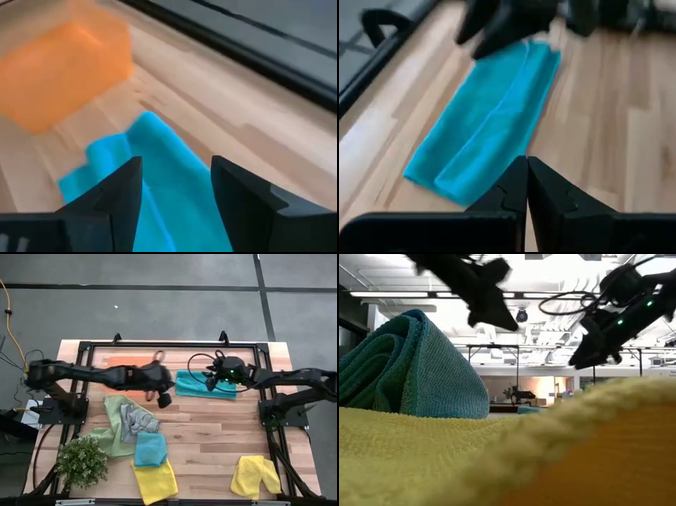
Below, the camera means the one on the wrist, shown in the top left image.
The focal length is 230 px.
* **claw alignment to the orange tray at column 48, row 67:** 19.3 cm to the left, 1.6 cm up
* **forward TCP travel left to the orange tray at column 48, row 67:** 29.0 cm
